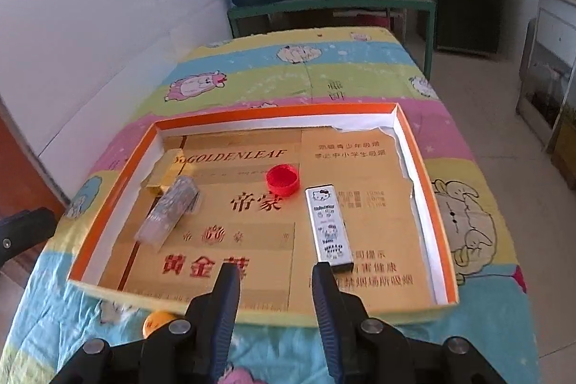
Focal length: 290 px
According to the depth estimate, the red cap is 11 in from the camera.
